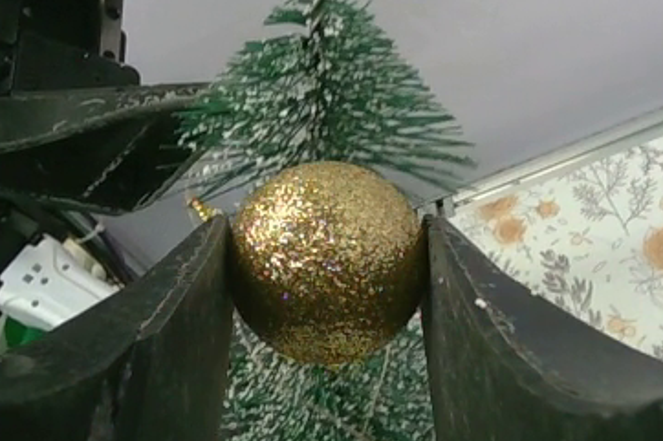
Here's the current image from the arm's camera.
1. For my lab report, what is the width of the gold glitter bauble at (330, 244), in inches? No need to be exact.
1 in.
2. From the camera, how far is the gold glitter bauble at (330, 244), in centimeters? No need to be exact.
12 cm.
